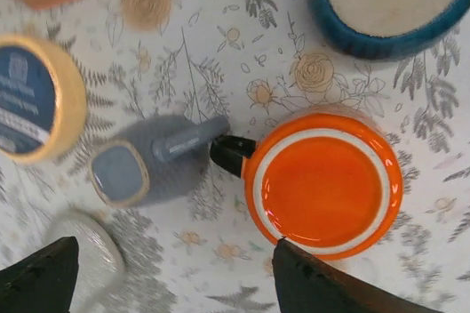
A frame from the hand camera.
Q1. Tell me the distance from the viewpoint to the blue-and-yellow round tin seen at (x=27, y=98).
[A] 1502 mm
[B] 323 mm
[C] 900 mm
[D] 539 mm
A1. B

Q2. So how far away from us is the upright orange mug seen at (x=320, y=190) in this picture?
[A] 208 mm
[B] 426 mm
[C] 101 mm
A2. A

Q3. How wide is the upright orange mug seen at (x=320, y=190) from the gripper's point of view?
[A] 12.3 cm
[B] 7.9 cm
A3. B

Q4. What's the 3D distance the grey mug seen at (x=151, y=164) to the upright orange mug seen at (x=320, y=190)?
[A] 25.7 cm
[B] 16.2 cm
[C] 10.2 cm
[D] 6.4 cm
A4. C

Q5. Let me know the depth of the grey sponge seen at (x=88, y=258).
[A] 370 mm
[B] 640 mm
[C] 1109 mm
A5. A

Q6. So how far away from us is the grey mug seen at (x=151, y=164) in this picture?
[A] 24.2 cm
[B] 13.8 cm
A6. A

